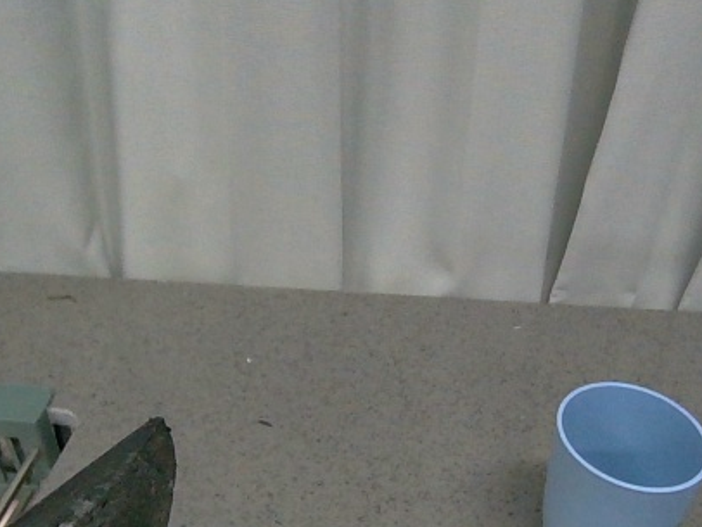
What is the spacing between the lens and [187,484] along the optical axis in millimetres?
444

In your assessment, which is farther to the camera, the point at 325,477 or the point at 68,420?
the point at 68,420

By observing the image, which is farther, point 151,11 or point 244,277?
point 244,277

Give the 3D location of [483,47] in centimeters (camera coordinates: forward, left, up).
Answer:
(53.7, -10.2, 16.5)

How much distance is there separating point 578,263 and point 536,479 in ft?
0.785

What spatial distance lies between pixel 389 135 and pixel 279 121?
92 millimetres

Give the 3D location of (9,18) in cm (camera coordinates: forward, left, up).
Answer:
(55.7, 26.0, 18.6)

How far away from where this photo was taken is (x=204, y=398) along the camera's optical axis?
20.49 inches

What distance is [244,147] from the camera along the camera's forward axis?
23.46 inches

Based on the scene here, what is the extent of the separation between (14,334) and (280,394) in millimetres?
241

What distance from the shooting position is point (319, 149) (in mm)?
591

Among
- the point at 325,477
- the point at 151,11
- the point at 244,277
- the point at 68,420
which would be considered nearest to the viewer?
the point at 325,477

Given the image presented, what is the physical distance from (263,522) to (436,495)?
0.112 metres

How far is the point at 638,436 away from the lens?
380 mm

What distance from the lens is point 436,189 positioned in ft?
1.994

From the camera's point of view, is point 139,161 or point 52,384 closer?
point 52,384

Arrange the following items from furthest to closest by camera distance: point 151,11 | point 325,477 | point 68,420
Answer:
point 151,11 → point 68,420 → point 325,477

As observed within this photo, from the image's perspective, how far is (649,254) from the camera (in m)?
0.624

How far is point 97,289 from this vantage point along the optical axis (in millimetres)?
649

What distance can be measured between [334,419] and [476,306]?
202mm

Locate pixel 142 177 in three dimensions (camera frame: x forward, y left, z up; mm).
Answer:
(617, 180, 74)

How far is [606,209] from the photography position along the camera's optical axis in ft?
1.931

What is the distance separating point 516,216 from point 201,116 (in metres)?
0.281
